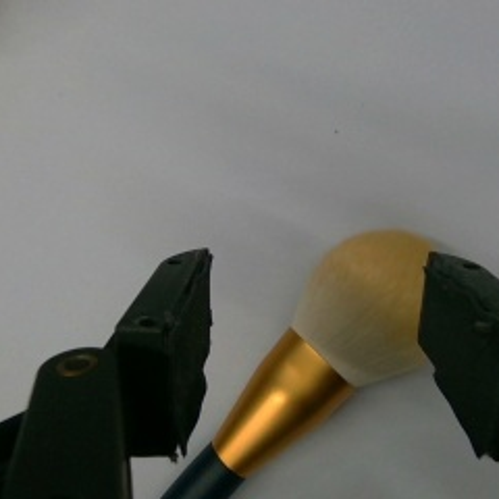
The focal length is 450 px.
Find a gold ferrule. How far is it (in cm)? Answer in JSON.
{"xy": [296, 391], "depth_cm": 14.4}
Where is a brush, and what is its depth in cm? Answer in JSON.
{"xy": [348, 348], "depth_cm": 14.0}
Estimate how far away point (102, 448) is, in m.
0.052
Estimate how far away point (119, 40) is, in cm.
22.5
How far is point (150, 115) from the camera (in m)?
0.208
